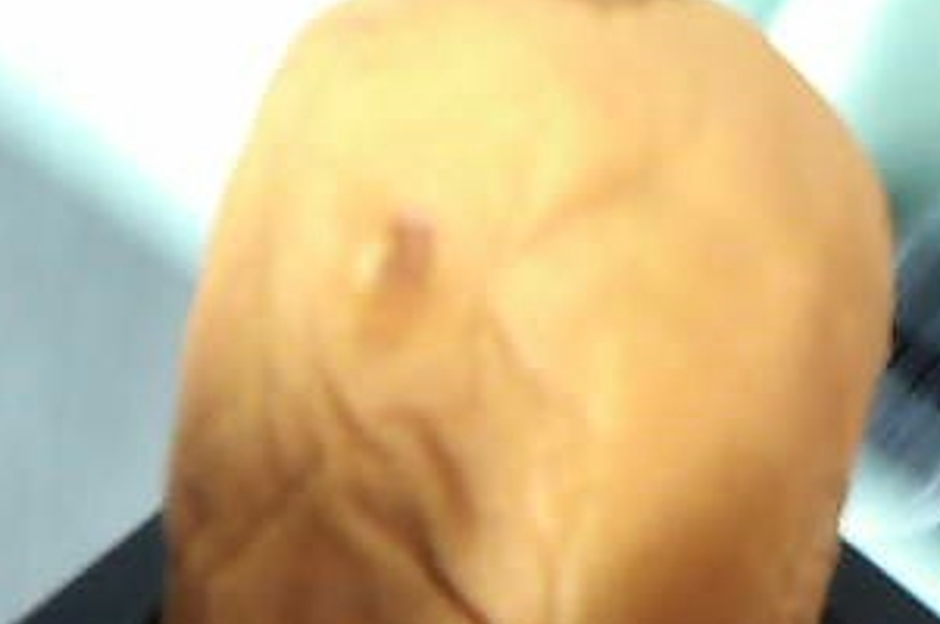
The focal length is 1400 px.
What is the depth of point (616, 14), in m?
0.082
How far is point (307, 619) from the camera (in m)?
0.080
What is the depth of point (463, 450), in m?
0.076
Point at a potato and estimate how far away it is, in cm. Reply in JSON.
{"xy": [513, 460], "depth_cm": 7.5}
